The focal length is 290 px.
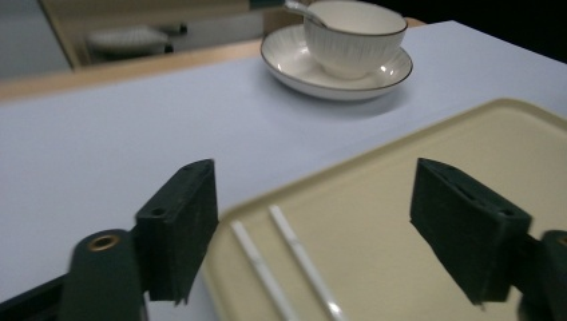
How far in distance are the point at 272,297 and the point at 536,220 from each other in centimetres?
20.4

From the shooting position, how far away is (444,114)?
0.314 m

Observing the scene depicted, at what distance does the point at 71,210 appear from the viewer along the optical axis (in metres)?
0.200

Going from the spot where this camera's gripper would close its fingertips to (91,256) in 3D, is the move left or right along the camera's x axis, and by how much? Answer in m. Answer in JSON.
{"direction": "left", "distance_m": 0.051}

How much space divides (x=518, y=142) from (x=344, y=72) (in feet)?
0.610

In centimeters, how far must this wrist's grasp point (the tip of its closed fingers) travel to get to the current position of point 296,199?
10.3

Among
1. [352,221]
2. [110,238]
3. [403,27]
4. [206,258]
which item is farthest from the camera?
[403,27]

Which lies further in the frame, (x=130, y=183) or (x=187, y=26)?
(x=187, y=26)

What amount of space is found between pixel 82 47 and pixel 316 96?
155.7cm

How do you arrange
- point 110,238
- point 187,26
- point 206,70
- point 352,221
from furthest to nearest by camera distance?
point 187,26 > point 206,70 > point 352,221 > point 110,238

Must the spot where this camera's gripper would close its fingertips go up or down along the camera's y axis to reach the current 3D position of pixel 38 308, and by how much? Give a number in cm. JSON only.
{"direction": "down", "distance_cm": 2.4}

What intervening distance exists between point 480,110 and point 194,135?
297mm

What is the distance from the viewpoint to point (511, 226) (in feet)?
0.209

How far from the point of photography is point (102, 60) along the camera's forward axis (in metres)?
1.571

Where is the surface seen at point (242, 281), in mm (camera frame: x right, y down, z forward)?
(-23, 71, 168)

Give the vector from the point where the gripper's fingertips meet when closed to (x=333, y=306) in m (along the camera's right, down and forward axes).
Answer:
(0.018, 0.075, 0.048)

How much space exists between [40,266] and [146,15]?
126.8 cm

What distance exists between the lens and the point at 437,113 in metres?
0.317

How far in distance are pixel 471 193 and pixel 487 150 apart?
24.1 centimetres

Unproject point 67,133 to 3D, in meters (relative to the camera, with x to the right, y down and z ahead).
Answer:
(-0.194, -0.024, 0.260)

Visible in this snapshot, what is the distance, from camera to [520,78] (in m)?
0.389

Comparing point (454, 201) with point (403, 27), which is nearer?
point (454, 201)

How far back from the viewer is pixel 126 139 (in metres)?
0.257

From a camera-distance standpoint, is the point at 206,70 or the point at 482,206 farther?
the point at 206,70

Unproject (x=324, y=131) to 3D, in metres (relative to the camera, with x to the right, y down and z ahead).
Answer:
(0.041, -0.027, 0.281)

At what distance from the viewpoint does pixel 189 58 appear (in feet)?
1.395

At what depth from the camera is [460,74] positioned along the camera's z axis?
389 millimetres
